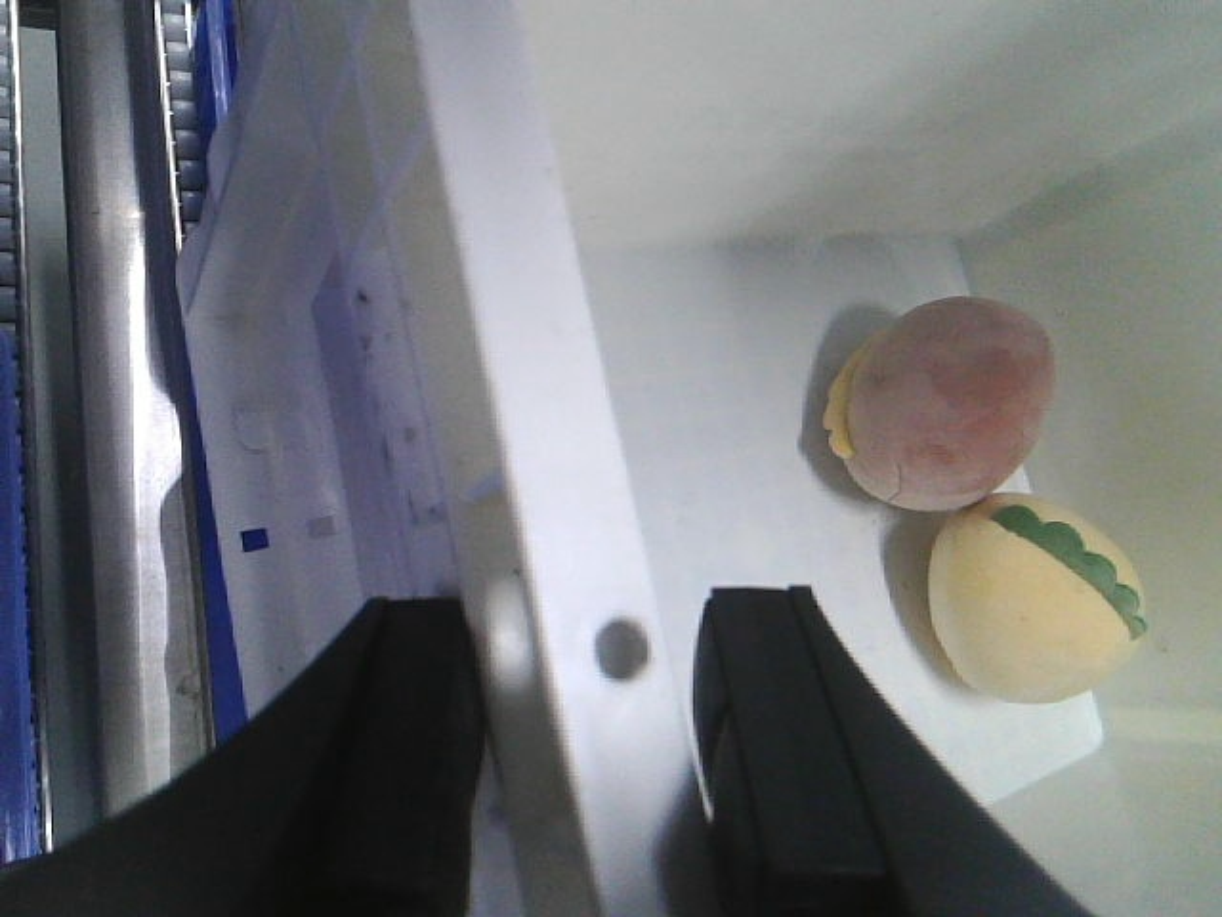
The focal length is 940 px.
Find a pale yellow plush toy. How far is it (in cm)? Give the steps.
Position in the image: (1037, 600)
Endpoints: (985, 501), (1079, 690)
Size in the image = √((1079 − 985)² + (690 − 501)²) = 211 px
Physical size ≈ 7.4 cm
Depth = focal length × physical size / size in the image = 940 × 7.4 / 211 = 33.0 cm
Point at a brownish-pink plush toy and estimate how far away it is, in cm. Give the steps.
Position in the image: (940, 402)
Endpoints: (861, 485), (1028, 317)
Size in the image = √((1028 − 861)² + (485 − 317)²) = 237 px
Physical size ≈ 8.9 cm
Depth = focal length × physical size / size in the image = 940 × 8.9 / 237 = 35.3 cm
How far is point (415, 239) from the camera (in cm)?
11.0
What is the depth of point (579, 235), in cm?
34.9
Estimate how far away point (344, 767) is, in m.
0.080
